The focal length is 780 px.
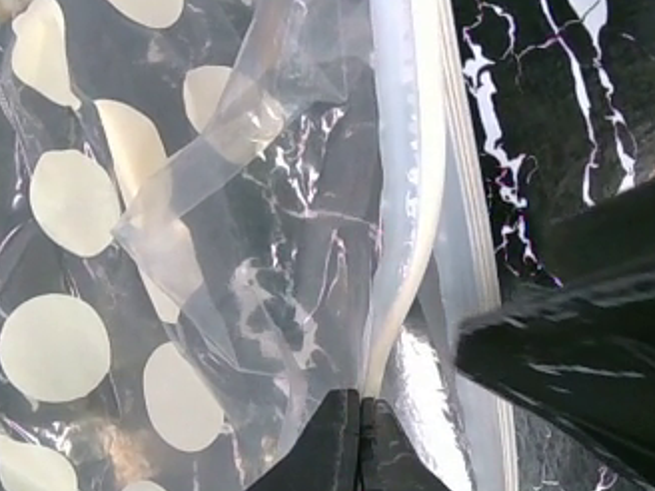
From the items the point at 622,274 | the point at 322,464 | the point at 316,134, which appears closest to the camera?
the point at 322,464

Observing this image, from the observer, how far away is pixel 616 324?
0.439ft

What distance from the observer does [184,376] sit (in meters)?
0.25

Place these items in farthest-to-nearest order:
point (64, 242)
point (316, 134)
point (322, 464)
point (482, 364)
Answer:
1. point (64, 242)
2. point (316, 134)
3. point (482, 364)
4. point (322, 464)

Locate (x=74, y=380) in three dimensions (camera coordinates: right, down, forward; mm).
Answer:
(-83, 45, 259)

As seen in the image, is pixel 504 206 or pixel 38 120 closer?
pixel 38 120

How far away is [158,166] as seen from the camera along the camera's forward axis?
10.03 inches

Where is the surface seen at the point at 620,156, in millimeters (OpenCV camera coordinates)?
(106, -32, 281)

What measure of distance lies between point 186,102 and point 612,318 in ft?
0.55

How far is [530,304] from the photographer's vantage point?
0.14 meters

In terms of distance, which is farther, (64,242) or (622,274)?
(64,242)

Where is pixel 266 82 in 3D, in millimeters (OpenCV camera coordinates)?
(-19, -50, 248)

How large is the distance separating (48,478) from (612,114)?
0.23 m

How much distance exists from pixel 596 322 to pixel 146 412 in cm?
16.7

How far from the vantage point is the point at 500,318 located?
14.9cm

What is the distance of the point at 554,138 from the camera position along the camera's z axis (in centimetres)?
28.1

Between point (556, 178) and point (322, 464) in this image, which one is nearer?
point (322, 464)

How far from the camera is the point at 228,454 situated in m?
0.25

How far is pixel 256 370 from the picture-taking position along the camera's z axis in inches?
9.62

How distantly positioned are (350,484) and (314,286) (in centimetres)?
13.8

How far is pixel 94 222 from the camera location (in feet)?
0.84

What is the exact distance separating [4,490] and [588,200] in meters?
0.23

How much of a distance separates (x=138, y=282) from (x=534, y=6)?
168 mm
